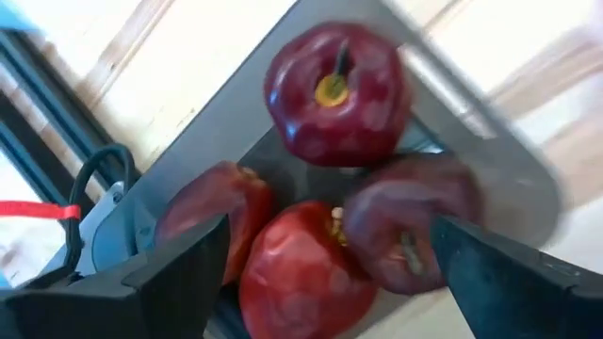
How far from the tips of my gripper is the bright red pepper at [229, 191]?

79 mm

